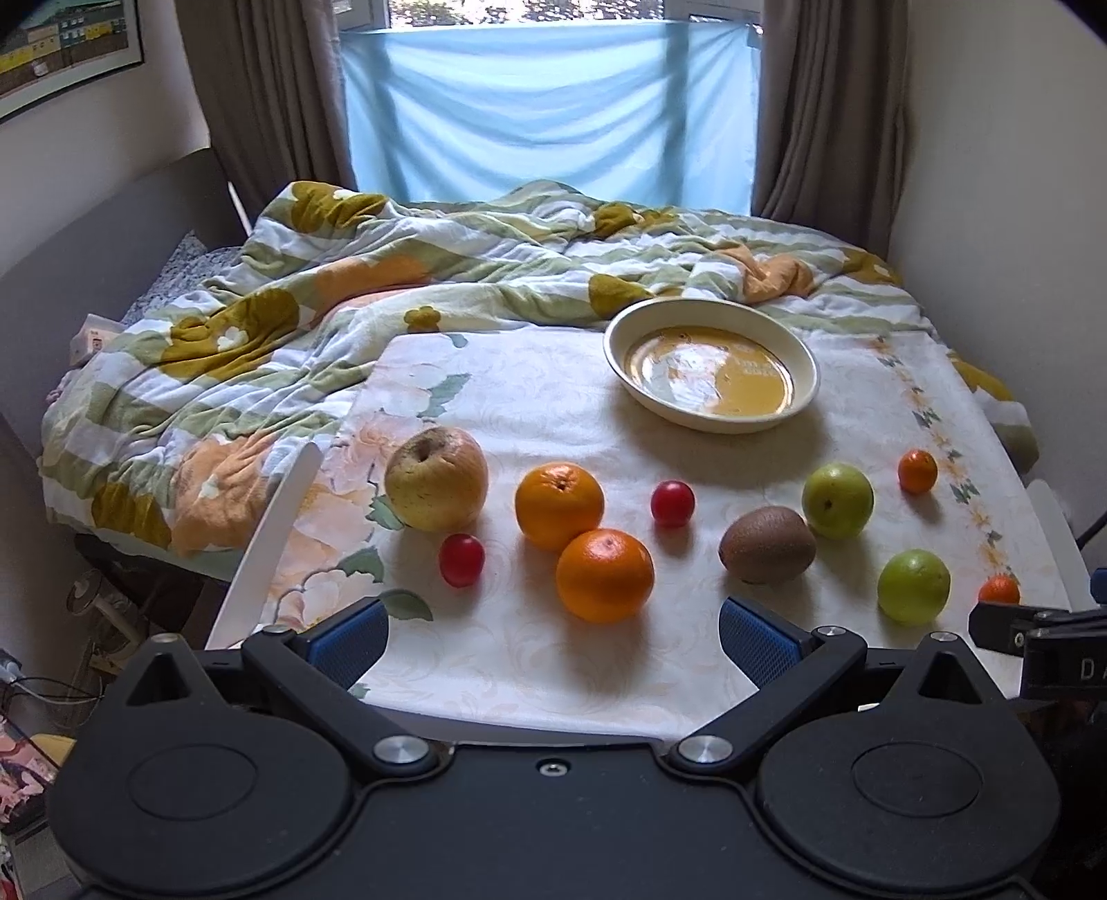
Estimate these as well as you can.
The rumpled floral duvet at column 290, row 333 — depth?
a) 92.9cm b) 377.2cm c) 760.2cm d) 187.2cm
a)
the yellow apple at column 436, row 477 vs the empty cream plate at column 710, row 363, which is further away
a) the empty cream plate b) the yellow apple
a)
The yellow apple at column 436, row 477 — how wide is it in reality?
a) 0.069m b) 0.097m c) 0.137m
a)
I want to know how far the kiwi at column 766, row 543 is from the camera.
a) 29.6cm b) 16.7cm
a)
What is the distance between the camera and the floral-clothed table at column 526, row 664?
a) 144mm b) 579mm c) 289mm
c)
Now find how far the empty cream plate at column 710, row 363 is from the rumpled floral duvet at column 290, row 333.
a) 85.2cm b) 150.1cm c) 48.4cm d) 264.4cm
a)
